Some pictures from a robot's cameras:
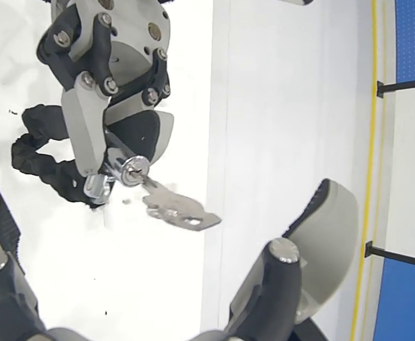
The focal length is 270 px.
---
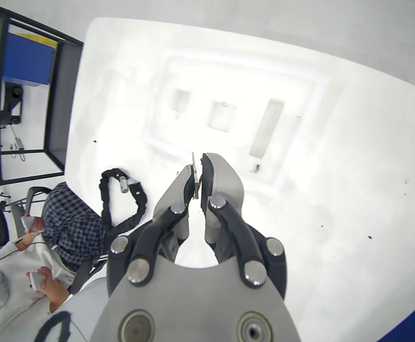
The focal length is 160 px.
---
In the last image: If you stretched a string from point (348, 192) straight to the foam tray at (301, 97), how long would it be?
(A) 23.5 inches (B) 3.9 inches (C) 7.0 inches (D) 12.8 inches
(C) 7.0 inches
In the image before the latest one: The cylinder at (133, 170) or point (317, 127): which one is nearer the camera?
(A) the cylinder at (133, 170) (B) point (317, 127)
(A) the cylinder at (133, 170)
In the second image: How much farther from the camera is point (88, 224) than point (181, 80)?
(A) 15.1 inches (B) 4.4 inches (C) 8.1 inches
(A) 15.1 inches
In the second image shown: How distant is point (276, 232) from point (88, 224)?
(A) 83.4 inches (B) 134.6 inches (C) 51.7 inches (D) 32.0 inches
(D) 32.0 inches
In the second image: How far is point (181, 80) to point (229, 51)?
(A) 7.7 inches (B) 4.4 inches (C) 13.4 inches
(B) 4.4 inches
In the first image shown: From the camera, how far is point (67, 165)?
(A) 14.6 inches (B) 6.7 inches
(B) 6.7 inches
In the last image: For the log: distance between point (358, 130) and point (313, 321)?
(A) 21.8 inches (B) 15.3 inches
(B) 15.3 inches
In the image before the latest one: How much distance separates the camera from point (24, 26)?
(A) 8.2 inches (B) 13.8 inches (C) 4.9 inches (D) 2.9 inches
(B) 13.8 inches
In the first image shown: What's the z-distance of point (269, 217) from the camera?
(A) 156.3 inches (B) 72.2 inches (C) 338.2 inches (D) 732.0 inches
(B) 72.2 inches
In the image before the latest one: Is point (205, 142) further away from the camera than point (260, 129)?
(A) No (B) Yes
(A) No
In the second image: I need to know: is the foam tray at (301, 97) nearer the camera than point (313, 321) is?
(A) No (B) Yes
(B) Yes
